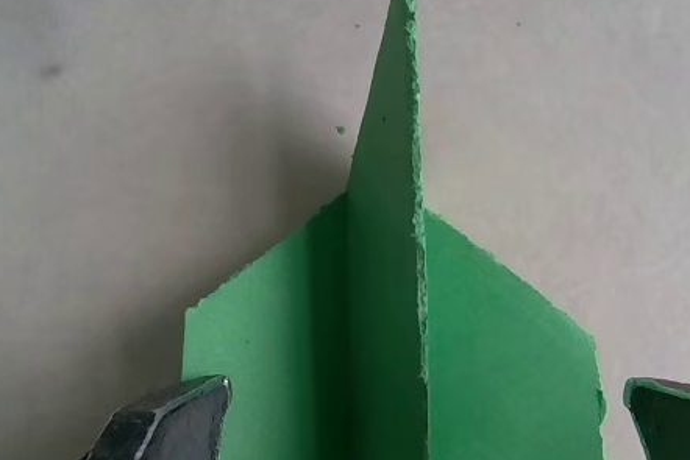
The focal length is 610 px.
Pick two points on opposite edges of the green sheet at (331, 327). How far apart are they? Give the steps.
True span ~ 7.9 cm
Edge pixels: (186, 328), (576, 326)
Span in pixels = sqrt((576 - 186)**2 + (328 - 326)**2) = 390 px
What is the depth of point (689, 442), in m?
0.088
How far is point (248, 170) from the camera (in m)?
0.146
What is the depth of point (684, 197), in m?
0.157
